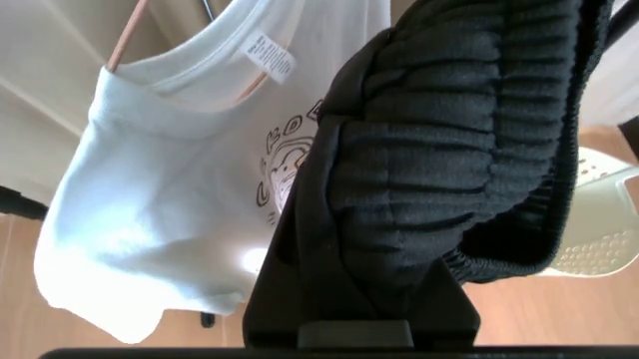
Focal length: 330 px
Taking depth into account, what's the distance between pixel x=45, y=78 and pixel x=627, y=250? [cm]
About 140.3 centimeters.
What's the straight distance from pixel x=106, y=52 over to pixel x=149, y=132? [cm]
Best guess: 43.2 centimeters.
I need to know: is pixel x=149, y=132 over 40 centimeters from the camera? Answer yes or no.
No.
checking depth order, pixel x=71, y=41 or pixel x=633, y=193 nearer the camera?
Pixel x=71, y=41.
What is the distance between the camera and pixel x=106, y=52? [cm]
Somewhere near 54.4 centimeters.
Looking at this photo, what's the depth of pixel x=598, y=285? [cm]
I'd say 111.4 centimeters.
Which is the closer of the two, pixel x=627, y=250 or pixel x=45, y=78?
Closer: pixel x=45, y=78
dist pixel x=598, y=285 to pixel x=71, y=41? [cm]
My estimate is 159.8 centimeters.
